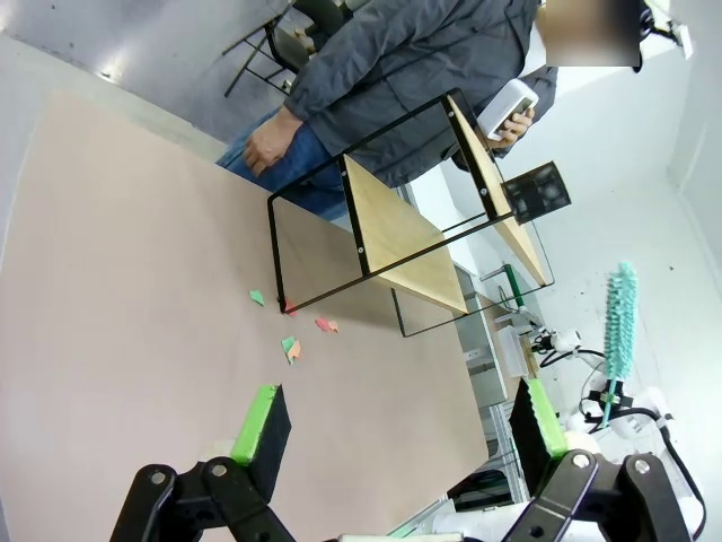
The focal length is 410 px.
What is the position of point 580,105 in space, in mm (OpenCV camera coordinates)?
(1383, -1079, 2162)

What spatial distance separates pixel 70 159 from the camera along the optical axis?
1.217ft

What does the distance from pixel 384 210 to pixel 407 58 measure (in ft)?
1.01

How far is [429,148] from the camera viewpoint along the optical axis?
2.678 ft

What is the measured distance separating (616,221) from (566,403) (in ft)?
5.41

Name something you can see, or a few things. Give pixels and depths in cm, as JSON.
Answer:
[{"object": "shelf", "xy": [406, 232], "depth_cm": 70.1}, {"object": "duster", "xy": [619, 322], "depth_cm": 77.7}, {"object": "scraps", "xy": [291, 349], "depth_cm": 58.8}]

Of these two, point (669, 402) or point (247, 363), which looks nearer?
point (247, 363)

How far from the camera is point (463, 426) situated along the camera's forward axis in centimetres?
103.1

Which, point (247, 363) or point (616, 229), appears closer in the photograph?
point (247, 363)

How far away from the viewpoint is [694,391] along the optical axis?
244.4cm

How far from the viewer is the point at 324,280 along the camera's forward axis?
73.9 cm

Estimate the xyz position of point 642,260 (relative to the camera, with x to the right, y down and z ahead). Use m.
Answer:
(2.426, -0.144, 2.940)

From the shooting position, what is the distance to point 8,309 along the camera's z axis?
10.50 inches

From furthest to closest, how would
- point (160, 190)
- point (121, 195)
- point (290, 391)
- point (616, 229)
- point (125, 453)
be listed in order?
point (616, 229) → point (290, 391) → point (160, 190) → point (121, 195) → point (125, 453)

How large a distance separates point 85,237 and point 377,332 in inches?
23.19

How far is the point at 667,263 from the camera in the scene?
2.80 m

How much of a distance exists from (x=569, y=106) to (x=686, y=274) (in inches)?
73.17

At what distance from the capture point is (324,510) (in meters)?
0.51
